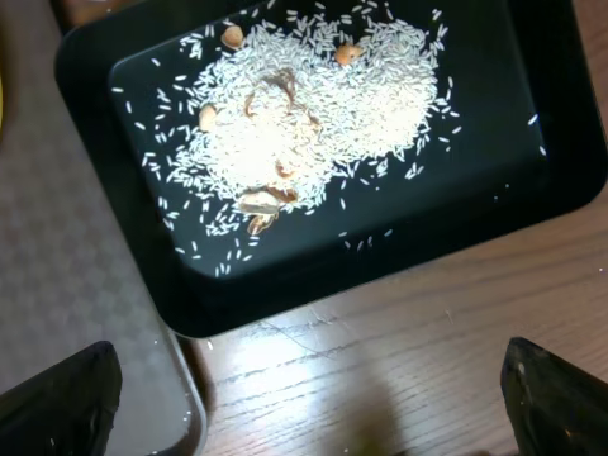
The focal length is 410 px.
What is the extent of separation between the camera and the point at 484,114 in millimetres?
257

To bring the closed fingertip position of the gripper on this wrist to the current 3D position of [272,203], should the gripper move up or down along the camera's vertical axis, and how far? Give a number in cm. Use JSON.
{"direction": "up", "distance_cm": 5.0}

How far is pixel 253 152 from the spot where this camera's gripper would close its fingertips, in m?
0.185

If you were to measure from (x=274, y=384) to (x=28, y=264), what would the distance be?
0.618 ft

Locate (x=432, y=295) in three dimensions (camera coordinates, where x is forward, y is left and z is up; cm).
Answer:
(28.2, -8.8, -4.6)

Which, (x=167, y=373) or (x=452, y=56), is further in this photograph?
(x=167, y=373)

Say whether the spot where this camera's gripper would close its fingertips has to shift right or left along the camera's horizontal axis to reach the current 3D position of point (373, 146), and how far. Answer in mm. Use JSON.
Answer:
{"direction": "right", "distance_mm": 44}

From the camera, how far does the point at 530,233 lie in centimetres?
27.4

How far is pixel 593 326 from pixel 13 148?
409 mm

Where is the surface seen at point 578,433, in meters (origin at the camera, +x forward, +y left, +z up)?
(0.073, -0.049, -0.037)

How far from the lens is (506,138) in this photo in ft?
0.854

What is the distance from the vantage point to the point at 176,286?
0.879 feet

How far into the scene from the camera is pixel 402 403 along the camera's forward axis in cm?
29.7

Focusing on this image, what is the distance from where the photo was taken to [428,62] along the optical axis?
251 millimetres

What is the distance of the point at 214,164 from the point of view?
0.263 meters

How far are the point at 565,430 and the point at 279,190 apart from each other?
20.7 cm

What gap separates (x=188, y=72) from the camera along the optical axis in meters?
0.254

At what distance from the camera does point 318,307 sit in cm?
28.4

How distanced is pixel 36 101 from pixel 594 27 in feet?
1.154

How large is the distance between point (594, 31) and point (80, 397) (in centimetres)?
32.1

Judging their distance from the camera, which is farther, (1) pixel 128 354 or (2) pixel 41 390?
(1) pixel 128 354

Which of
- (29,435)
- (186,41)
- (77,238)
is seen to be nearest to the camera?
(29,435)

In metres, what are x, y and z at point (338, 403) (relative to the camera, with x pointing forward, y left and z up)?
(0.297, -0.025, -0.127)

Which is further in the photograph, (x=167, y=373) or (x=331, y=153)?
(x=167, y=373)

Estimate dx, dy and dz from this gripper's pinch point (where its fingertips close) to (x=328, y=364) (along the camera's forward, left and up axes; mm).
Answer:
(196, -18, -62)

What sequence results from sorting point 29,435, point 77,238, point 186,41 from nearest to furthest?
point 29,435, point 186,41, point 77,238

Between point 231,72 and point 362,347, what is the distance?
20.3cm
